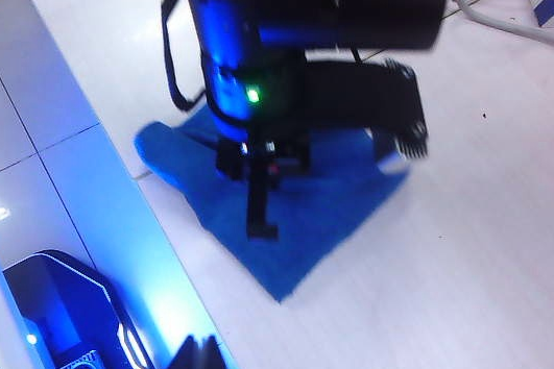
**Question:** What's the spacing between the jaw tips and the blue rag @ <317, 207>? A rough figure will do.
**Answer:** around 0.28 m

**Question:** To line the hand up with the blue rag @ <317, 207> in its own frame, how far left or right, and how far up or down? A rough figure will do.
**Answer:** 0.06 m right, 0.14 m down

